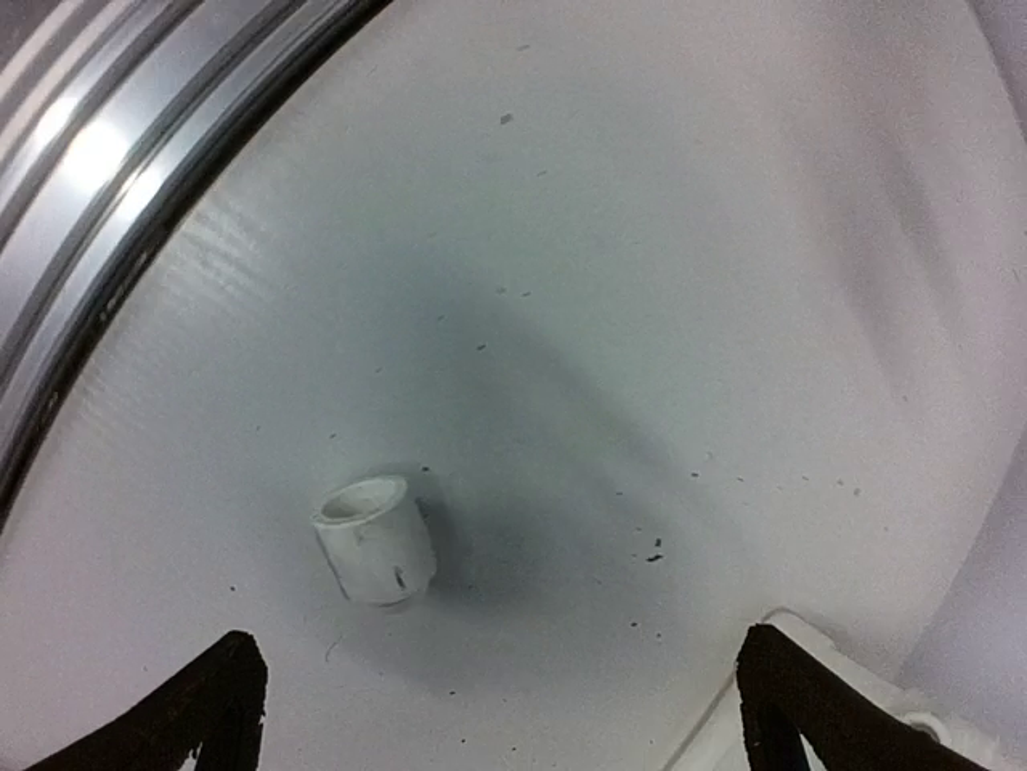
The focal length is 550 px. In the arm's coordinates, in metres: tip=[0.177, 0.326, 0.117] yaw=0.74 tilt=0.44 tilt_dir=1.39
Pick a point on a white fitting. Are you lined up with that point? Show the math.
White fitting: pixel (373, 534)
Spot straight below the gripper: (414, 501)
Gap right in the picture ≈ -0.016 m
Gap up in the picture ≈ -0.004 m
Picture right, in the arm's axes = (cos(yaw), sin(yaw)) = (cos(0.74), sin(0.74)) = (0.738, 0.674)
Picture up, in the arm's axes = (-sin(yaw), cos(yaw)) = (-0.674, 0.738)
Move = gap right × picture right + gap up × picture up = -0.016 × (0.738, 0.674) + (-0.004) × (-0.674, 0.738) = (-0.009, -0.014) m
Goal = tip + move = (0.177, 0.326) + (-0.009, -0.014) = (0.168, 0.312) m
Distance to move = √((-0.009)² + (-0.014)²) = 0.017 m
Lined up (within 0.02 m)? 0.017 < 0.02, so yes
